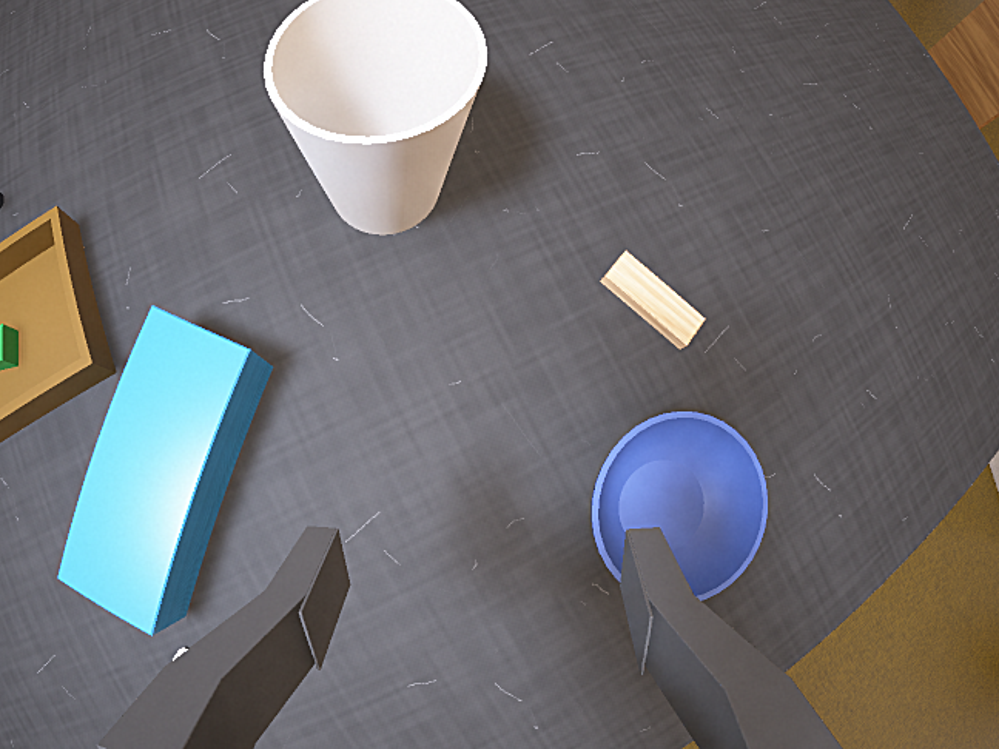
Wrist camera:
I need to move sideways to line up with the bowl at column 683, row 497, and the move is 9.6 centimeters right.
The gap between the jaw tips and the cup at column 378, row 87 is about 23.4 centimeters.
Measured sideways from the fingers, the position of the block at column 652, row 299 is 8.2 centimeters right.
